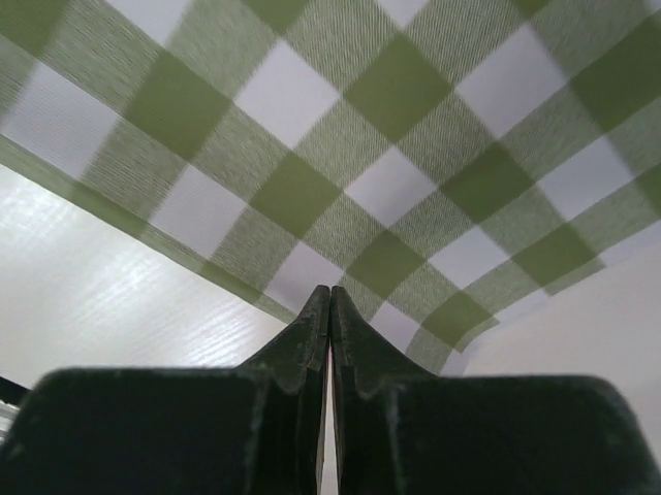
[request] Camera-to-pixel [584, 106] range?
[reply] I'd say 12.7 cm.
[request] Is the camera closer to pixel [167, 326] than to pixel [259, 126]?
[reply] No
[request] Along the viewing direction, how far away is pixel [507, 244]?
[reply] 16.2 cm from the camera.
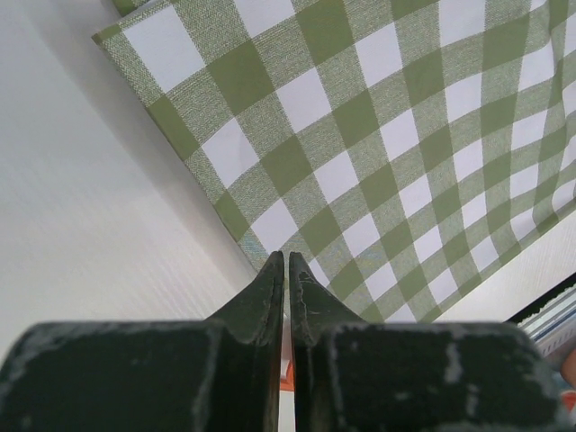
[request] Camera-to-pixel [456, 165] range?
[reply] I'd say 24.7 cm.
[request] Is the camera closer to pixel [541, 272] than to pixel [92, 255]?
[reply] No
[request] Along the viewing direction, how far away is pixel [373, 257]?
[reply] 25.1 cm from the camera.
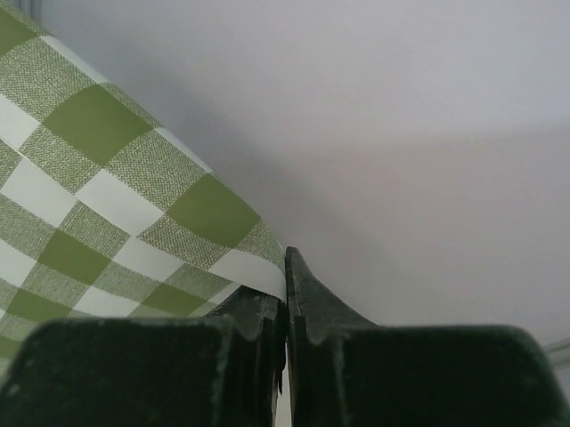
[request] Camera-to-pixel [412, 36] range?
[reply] I'd say 46.7 cm.
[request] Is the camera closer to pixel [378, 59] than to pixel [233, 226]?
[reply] No
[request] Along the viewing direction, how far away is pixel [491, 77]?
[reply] 45.4 cm from the camera.
